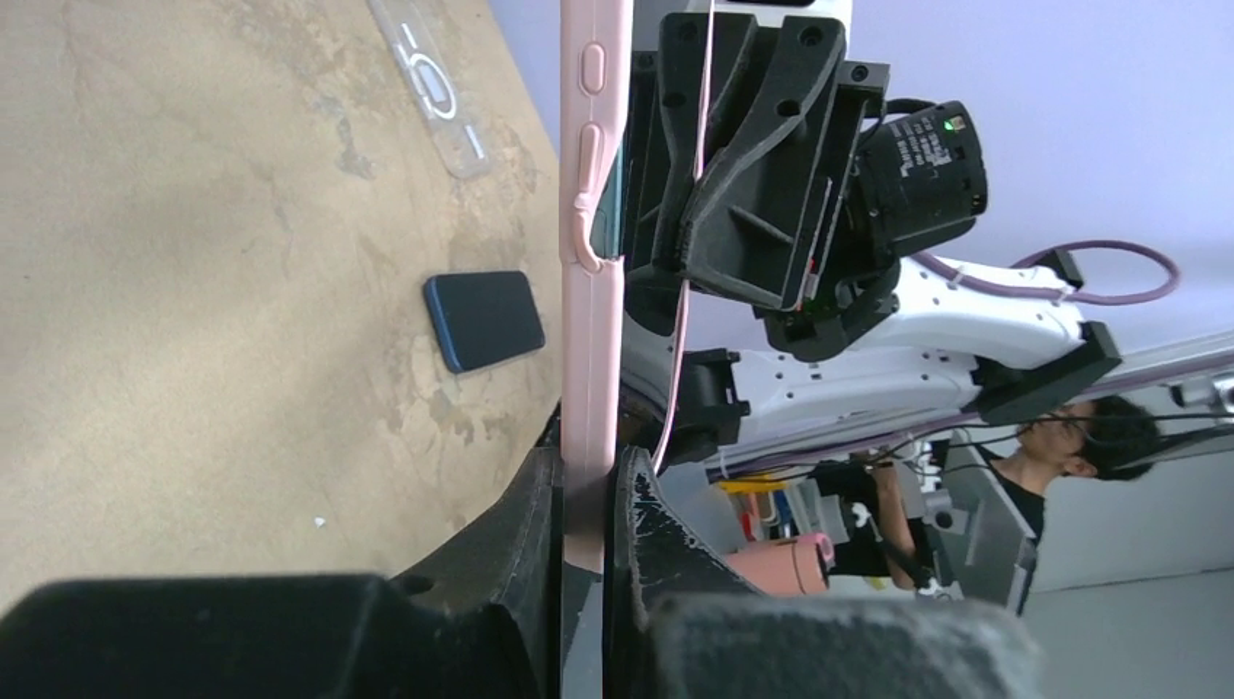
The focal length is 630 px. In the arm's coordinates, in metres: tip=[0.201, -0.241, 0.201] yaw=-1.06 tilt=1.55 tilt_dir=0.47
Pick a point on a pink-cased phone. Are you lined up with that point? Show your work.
Pink-cased phone: pixel (584, 425)
Going straight down, the gripper lands at: (106, 592)
Gap right in the image ≈ -0.026 m (measured parallel to the ground, though from here the point appears right of the landing spot)
Gap up in the image ≈ -0.010 m (measured parallel to the ground, though from here the point appears above the landing spot)
Image right, in the arm's axes = (cos(yaw), sin(yaw)) = (cos(-1.06), sin(-1.06)) = (0.489, -0.872)
Image up, in the arm's axes = (-sin(yaw), cos(yaw)) = (0.872, 0.489)
Move = gap right × image right + gap up × image up = -0.026 × (0.489, -0.872) + (-0.010) × (0.872, 0.489) = (-0.021, 0.018) m
Goal = tip + move = (0.201, -0.241) + (-0.021, 0.018) = (0.180, -0.223) m
Distance to move = √((-0.021)² + 0.018²) = 0.028 m
Lined up (within 0.02 m)? 0.028 ≥ 0.02, so no
